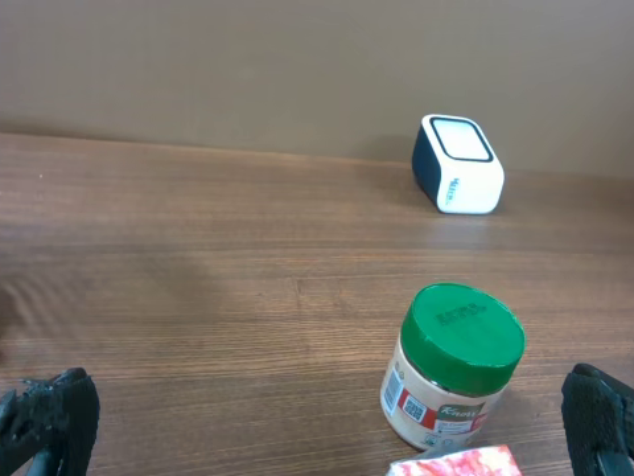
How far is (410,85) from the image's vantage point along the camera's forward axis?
0.591 meters

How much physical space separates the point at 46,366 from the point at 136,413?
6.9cm

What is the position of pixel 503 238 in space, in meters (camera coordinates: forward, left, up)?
(0.496, -0.222, -0.001)

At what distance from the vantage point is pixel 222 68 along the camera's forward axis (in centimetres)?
54.5

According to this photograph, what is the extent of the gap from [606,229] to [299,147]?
1.441 feet

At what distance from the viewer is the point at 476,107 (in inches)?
24.49

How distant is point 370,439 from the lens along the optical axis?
0.859 ft

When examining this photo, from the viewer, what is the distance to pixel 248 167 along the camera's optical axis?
0.560 m

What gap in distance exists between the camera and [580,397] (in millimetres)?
84

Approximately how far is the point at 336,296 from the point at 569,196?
47.1 centimetres

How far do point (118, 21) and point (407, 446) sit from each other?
53.0cm

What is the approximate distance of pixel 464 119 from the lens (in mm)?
571

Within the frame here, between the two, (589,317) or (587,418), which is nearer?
(587,418)

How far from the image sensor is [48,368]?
0.276 m

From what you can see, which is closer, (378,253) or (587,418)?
(587,418)

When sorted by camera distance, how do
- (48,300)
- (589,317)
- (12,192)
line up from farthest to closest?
(12,192) > (589,317) > (48,300)

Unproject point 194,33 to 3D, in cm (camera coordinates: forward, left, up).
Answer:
(51.9, 14.5, 24.4)

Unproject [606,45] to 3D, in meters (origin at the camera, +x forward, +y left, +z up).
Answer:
(0.596, -0.422, 0.280)

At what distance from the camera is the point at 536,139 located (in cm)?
66.7

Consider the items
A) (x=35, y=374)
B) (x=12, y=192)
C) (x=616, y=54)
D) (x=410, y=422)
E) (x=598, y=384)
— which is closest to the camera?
(x=598, y=384)

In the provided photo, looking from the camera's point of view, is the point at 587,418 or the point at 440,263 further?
the point at 440,263

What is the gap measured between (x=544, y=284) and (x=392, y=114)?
316 mm

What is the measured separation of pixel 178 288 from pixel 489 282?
29.0cm
